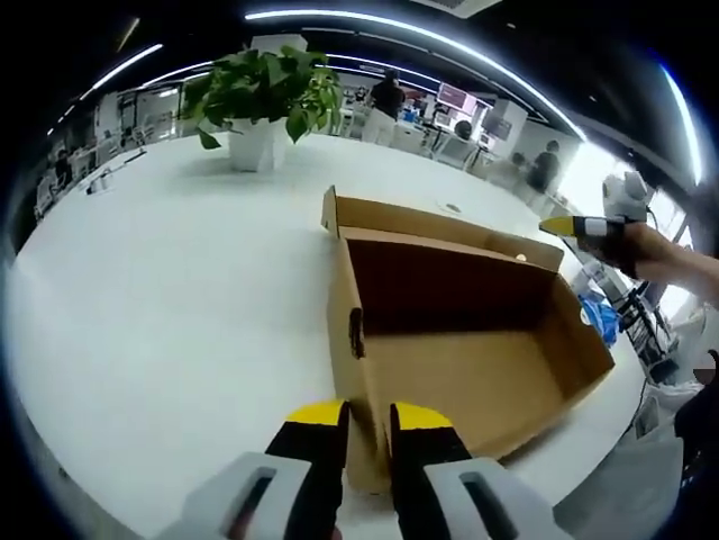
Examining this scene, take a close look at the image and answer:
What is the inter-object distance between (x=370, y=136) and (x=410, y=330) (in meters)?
2.73

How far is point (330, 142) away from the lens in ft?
2.47

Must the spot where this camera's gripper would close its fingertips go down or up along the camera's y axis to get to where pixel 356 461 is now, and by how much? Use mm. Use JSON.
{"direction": "down", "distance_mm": 39}

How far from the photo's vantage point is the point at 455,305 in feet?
0.74

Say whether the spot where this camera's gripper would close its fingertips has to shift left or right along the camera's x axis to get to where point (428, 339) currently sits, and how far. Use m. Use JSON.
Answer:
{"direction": "right", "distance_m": 0.055}

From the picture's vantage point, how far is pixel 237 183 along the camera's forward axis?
1.236 ft

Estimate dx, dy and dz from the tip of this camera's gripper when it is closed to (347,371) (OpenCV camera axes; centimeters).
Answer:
(-1.0, -0.6, 0.3)

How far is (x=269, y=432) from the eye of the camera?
139 mm

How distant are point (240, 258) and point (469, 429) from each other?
0.29m

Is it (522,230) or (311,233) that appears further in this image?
(522,230)

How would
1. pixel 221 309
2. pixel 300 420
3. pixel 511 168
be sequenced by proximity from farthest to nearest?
pixel 511 168, pixel 221 309, pixel 300 420

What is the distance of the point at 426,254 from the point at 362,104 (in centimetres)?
292.4

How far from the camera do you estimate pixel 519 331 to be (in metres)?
0.25

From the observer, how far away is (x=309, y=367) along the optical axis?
185 mm

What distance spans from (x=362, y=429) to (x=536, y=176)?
357.8 cm

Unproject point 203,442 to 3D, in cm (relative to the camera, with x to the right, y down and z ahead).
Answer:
(-12.2, 10.9, 11.4)

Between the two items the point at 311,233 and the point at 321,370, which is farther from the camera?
the point at 311,233

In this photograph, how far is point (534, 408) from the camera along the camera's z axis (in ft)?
0.58

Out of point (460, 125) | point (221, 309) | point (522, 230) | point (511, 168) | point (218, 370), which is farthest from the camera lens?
point (511, 168)

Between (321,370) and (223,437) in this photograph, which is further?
(321,370)

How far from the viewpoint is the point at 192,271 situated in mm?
213

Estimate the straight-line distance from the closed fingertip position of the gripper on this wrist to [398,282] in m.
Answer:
0.09

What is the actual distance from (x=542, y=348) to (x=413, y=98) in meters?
6.61

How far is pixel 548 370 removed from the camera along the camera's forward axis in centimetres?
21.9

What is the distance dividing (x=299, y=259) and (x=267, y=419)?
182 millimetres

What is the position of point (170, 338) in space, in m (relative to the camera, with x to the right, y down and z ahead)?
(-0.185, 0.041, 0.157)

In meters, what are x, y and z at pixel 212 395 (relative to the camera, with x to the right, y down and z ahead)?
(-0.123, 0.080, 0.142)
